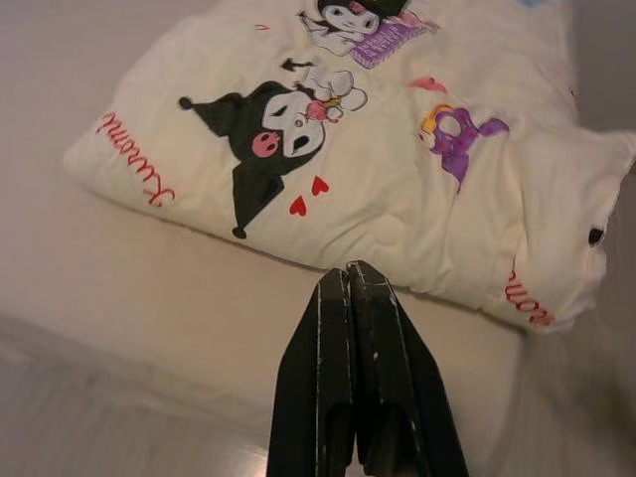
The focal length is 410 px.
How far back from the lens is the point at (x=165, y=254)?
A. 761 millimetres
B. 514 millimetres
B.
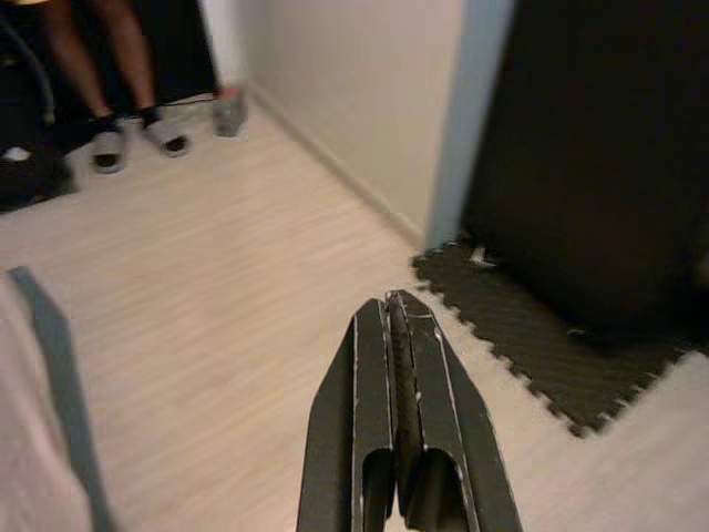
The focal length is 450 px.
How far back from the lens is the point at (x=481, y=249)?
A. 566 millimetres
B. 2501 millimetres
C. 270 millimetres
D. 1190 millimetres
D.
